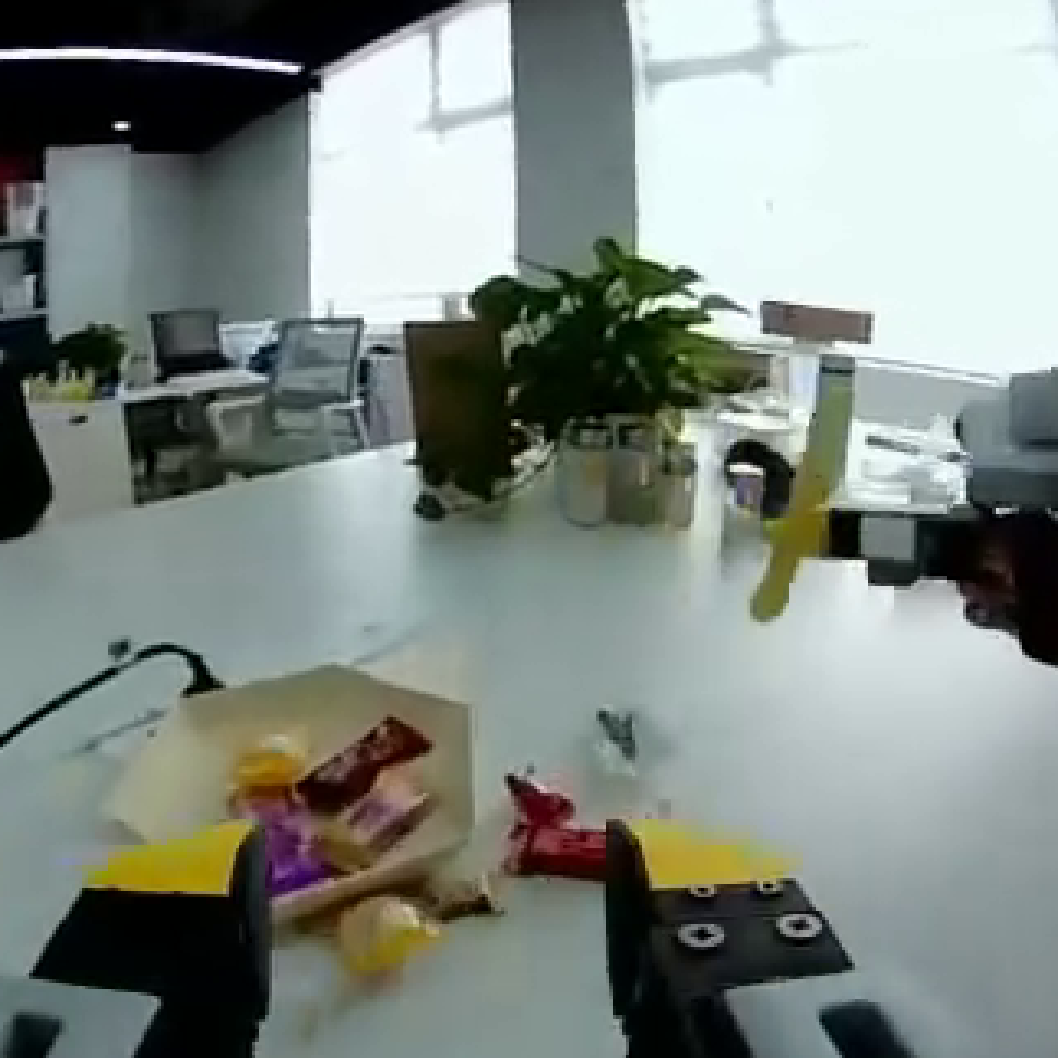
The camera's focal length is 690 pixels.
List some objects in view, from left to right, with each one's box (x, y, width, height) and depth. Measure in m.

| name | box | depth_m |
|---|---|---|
| green potted plant | [52, 321, 76, 72] | 2.759 |
| beige paper tray | [108, 652, 367, 272] | 0.368 |
| gray mesh office chair | [206, 318, 164, 157] | 2.770 |
| purple wrapped candy | [262, 816, 75, 81] | 0.303 |
| yellow wrapped candy | [337, 897, 105, 82] | 0.252 |
| green potted plant | [472, 239, 272, 203] | 0.830 |
| glass jar | [554, 423, 59, 104] | 0.840 |
| glass jar | [609, 419, 53, 105] | 0.831 |

